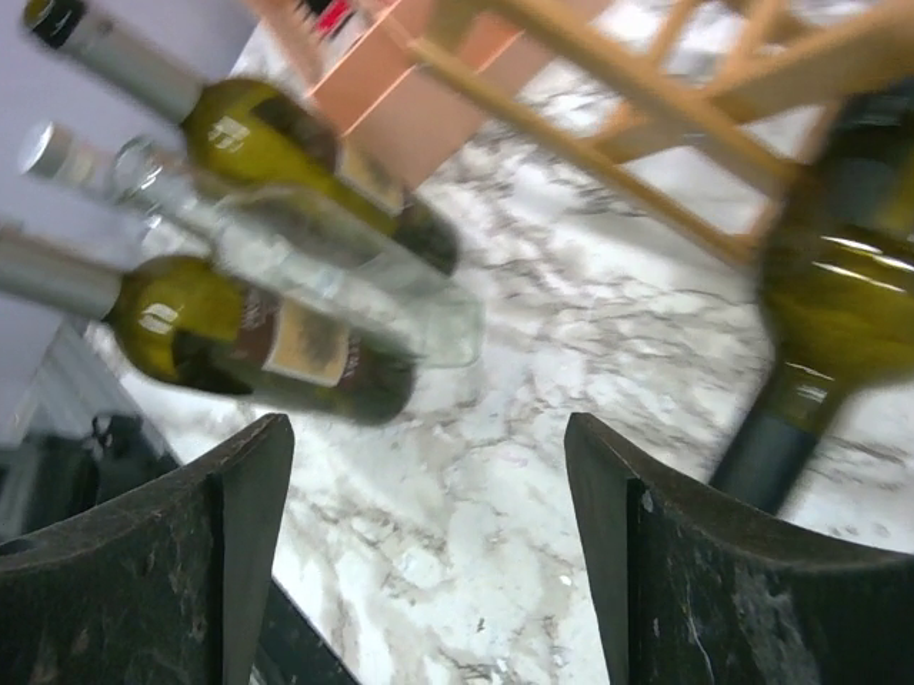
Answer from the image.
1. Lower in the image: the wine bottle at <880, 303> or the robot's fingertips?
the robot's fingertips
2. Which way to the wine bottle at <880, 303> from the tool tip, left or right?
right
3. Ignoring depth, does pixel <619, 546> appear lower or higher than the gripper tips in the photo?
lower
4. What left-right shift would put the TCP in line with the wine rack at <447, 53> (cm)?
right: 0.3
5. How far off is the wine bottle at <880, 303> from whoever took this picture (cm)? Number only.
17.8
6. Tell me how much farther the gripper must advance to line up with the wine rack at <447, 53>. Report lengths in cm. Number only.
23.0
